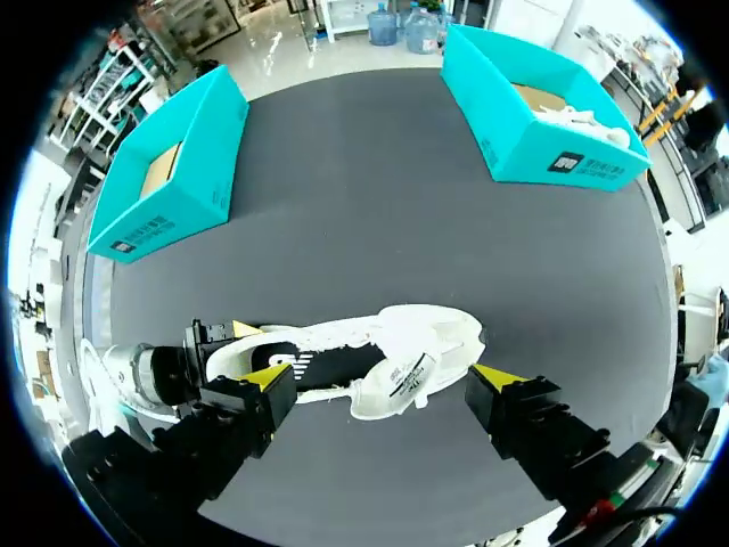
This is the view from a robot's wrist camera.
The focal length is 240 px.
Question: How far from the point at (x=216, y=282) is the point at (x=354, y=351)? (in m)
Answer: 0.234 meters

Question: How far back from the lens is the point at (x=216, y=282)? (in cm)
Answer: 30.1 centimeters

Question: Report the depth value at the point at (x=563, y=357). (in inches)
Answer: 10.7 inches

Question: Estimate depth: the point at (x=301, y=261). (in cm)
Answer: 30.3 centimeters

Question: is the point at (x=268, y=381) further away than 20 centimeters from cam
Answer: nope

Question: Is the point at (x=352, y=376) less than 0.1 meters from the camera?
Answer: nope

